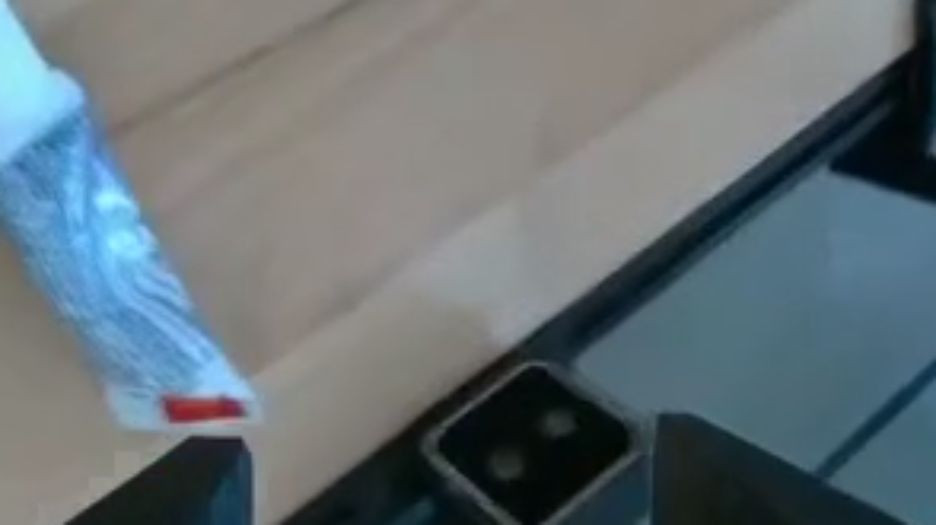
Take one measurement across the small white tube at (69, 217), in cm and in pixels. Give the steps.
Actual span ≈ 2.3 cm
Endpoints: (20, 246), (125, 186)
Span in the image = √((125 − 20)² + (246 − 186)²) = 121 px
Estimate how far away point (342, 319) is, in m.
0.253
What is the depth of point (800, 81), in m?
0.321
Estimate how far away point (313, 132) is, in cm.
22.9
